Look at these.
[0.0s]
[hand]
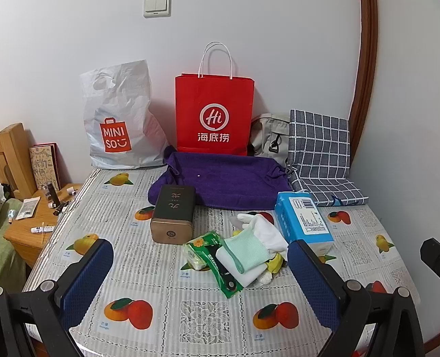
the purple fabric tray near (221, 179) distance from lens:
0.603 m.
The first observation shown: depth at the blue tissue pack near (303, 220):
0.408 m.
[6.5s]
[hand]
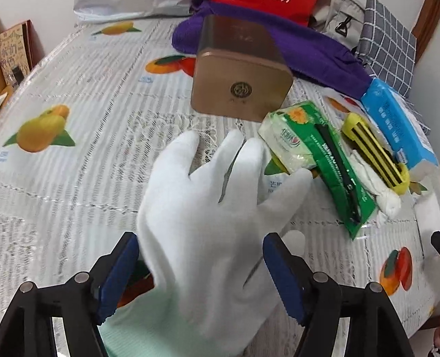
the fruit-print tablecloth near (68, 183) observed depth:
0.126 m.
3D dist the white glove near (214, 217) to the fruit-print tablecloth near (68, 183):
0.111 m.
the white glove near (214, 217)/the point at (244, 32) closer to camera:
The white glove near (214, 217).
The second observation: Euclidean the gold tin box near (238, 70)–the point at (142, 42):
0.192 m.
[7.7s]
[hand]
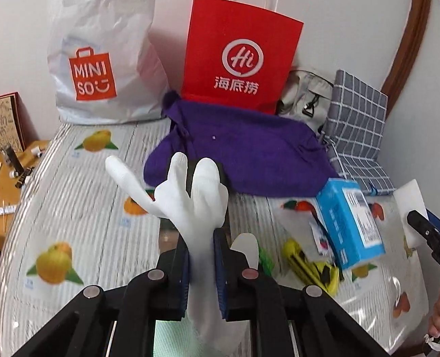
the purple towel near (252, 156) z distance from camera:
0.407 m.
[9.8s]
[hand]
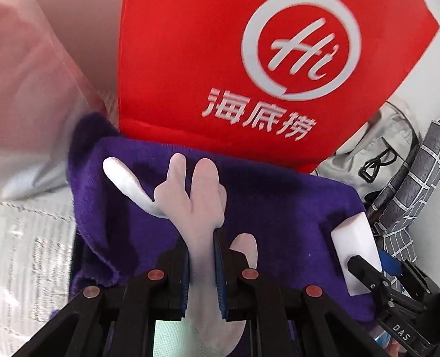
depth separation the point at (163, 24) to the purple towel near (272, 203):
0.137 m.
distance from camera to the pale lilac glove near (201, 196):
0.140 m.
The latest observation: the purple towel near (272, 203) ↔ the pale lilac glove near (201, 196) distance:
0.115 m.
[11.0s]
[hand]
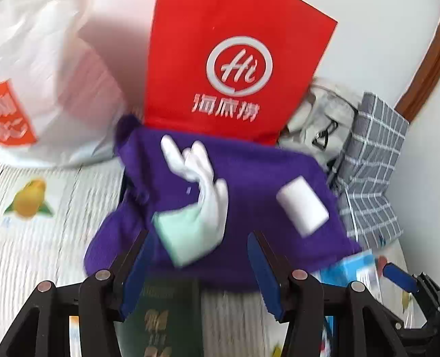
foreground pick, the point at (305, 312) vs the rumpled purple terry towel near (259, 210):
The point at (305, 312).
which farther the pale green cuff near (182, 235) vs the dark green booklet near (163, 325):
The pale green cuff.
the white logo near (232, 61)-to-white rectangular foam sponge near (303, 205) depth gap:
0.068 m.
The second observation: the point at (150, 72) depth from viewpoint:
0.207 m.
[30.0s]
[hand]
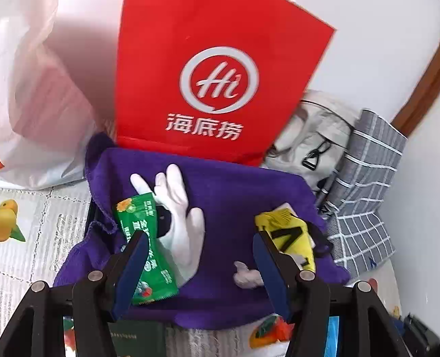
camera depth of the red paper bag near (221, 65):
0.194 m.
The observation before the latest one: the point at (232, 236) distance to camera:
0.265 m.
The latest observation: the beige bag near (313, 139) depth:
0.327 m.
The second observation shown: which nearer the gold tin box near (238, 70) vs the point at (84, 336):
The point at (84, 336).
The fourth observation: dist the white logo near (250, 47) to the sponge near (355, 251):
0.210 m.
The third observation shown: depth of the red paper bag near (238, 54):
0.365 m.
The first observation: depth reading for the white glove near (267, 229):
0.362 m.
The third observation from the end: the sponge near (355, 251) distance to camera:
0.176 m.
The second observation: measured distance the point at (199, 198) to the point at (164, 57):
0.202 m.
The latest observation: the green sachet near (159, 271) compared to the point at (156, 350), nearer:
The point at (156, 350).
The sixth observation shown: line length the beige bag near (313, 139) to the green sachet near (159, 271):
0.305 m.
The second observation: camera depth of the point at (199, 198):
0.128 m.
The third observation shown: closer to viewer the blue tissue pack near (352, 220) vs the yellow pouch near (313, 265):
The yellow pouch.
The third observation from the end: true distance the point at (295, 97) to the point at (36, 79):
0.179 m.
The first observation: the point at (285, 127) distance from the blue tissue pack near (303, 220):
0.337 m.
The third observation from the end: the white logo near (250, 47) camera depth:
0.106 m.
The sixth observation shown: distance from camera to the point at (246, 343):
0.192 m.
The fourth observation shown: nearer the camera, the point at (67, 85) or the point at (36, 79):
The point at (36, 79).
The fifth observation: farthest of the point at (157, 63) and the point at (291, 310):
The point at (157, 63).
